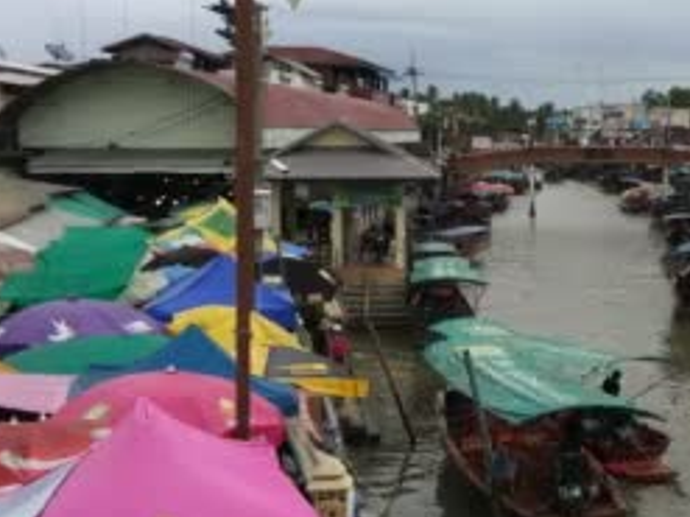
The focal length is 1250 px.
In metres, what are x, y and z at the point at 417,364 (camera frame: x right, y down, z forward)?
(1.63, 2.37, 27.86)

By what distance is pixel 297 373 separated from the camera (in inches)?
565

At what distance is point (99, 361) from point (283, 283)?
24.5 ft

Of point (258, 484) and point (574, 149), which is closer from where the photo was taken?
point (258, 484)

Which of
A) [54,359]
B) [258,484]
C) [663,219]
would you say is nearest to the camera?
[258,484]

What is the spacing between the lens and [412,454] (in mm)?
20912

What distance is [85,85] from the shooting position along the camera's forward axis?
33816 mm

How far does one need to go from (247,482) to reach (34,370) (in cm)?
627

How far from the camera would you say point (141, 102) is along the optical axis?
3389cm

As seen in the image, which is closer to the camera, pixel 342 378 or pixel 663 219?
pixel 342 378

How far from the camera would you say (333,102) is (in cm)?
4722

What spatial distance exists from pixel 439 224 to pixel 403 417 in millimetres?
33101

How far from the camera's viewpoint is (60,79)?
33.4m

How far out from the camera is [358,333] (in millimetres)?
31184

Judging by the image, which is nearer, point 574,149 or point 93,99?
point 93,99

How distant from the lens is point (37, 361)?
14.3 metres

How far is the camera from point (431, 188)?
5767 centimetres

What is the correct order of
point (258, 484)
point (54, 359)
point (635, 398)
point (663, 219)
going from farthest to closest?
point (663, 219)
point (635, 398)
point (54, 359)
point (258, 484)

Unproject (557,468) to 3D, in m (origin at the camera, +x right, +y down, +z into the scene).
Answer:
(2.67, 2.65, 15.55)

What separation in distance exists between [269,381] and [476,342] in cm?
643

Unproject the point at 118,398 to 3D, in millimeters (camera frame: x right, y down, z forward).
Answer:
(-1956, 1227, 11403)

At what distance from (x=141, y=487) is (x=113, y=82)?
26.8 m

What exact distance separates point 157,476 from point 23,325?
8010 mm
